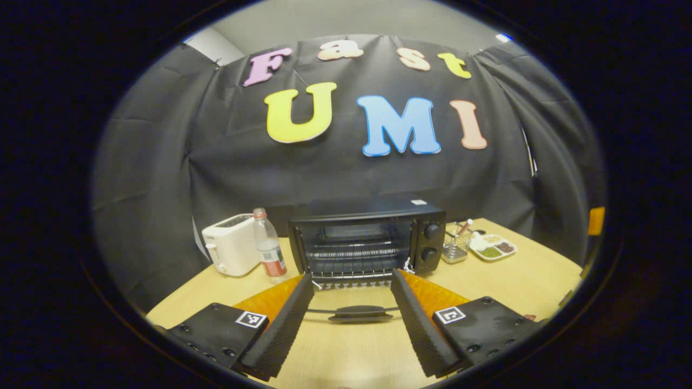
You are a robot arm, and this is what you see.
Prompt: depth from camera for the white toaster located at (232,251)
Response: approx. 39.8 centimetres

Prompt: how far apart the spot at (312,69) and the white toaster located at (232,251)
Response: approx. 99.3 centimetres

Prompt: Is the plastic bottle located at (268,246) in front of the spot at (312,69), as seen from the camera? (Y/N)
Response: Y

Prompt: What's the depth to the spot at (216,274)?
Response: approx. 40.9 centimetres

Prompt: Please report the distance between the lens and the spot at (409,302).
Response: approx. 8.6 centimetres

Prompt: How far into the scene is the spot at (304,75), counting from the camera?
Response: approx. 66.2 centimetres

